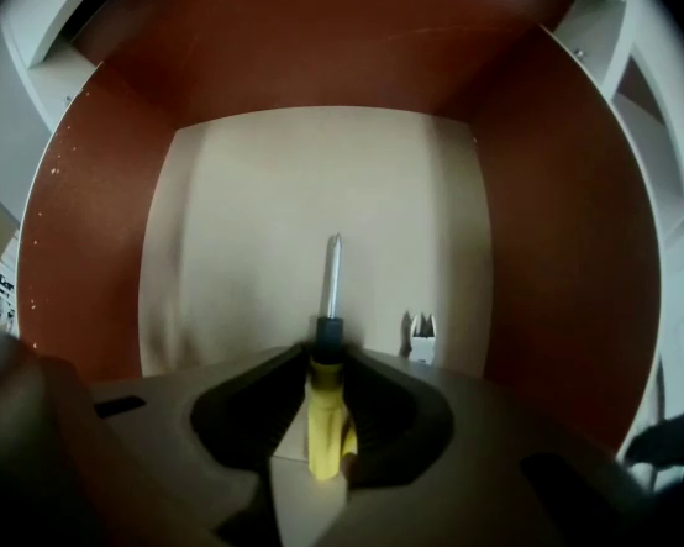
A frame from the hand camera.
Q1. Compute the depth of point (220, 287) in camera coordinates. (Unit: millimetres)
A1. 112mm

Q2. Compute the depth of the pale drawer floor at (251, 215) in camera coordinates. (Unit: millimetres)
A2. 113mm

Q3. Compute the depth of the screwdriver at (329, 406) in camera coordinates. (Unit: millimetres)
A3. 104mm

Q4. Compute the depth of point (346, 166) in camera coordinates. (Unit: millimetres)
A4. 114mm

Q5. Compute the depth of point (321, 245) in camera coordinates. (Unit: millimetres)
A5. 113mm

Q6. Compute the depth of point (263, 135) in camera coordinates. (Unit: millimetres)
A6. 115mm

